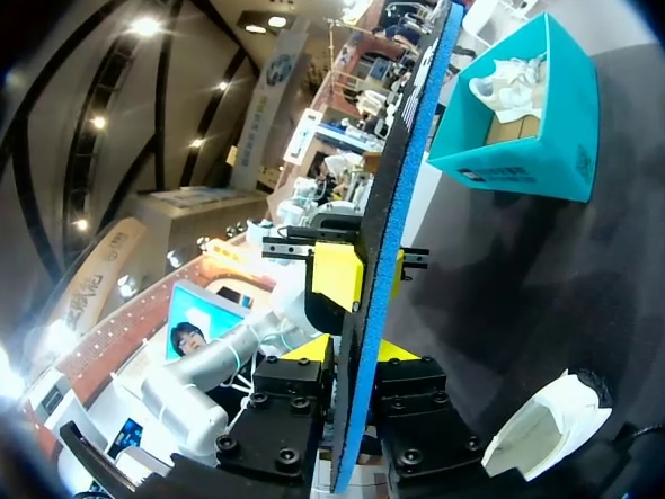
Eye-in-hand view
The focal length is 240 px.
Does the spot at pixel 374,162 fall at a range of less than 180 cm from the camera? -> Yes.
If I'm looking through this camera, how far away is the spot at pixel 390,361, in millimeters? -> Its depth is about 84 mm.
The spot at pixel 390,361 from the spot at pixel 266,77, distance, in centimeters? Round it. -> They're about 727 cm apart.
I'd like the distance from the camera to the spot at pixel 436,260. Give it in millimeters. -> Roughly 583 mm from the viewpoint.
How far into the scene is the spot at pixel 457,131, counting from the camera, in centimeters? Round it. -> About 48 cm from the camera.
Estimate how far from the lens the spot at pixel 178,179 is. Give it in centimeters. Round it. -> I'd estimate 534 cm.
